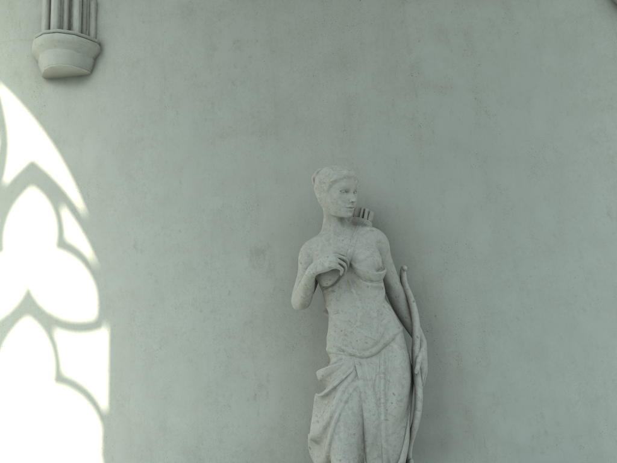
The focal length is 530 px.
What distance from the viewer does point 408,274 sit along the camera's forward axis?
3.88 m

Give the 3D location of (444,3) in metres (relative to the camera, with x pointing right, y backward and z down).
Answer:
(1.07, -4.20, -1.79)

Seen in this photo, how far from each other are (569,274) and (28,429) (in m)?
4.10

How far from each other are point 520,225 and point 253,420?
7.79ft

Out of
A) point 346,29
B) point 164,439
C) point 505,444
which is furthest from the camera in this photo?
point 346,29

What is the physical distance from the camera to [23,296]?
4.14 meters

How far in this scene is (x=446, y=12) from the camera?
13.7 ft

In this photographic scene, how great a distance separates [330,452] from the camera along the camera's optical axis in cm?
318

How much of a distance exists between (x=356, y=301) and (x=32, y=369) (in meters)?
2.56

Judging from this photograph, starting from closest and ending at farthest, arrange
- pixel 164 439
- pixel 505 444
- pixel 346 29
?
pixel 505 444 → pixel 164 439 → pixel 346 29

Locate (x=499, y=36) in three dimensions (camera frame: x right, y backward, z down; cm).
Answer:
(147, -411, -150)

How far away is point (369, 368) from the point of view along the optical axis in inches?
130

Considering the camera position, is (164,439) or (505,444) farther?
(164,439)

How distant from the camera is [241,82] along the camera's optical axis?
4.26 meters

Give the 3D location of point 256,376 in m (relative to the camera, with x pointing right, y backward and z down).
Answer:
(-0.37, -3.87, 1.05)

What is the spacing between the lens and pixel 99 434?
3913 millimetres

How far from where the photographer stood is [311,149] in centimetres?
411

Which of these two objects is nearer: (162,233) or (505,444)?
(505,444)

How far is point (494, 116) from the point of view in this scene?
13.1 feet

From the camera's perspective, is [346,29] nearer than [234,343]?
No

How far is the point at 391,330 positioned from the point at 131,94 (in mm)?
2800

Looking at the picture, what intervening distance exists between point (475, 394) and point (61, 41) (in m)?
4.10

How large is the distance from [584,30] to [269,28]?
95.2 inches
